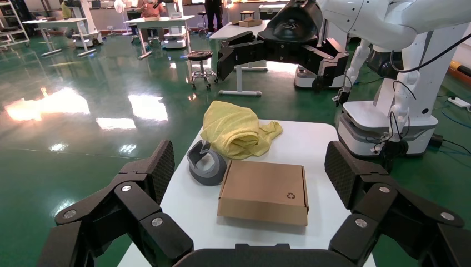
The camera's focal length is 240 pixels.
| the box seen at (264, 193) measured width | 9.2 inches. |
